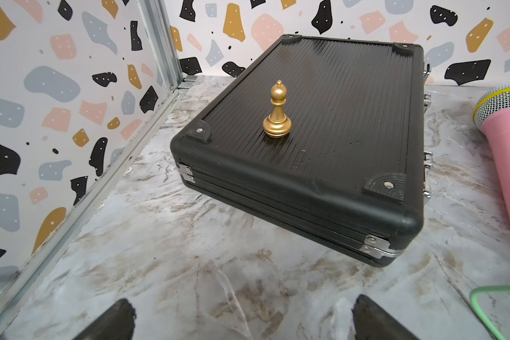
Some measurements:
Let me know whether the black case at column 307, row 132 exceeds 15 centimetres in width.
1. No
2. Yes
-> 2.
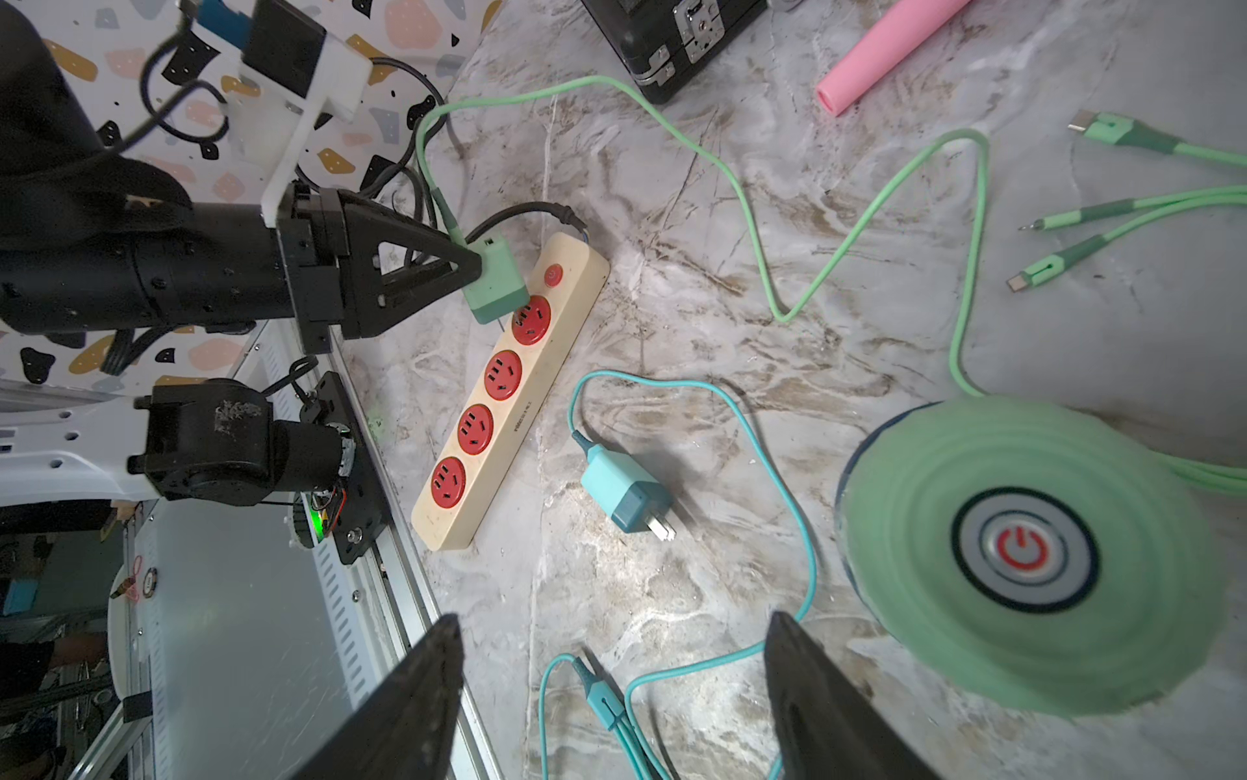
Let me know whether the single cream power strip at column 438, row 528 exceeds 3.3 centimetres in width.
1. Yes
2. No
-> 1.
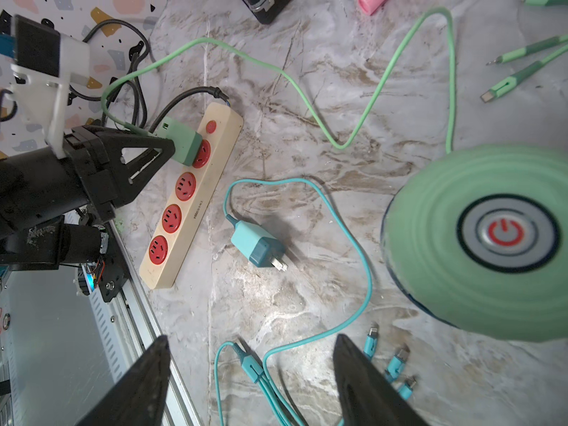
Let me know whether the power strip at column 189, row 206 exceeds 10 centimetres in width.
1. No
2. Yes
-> 1.
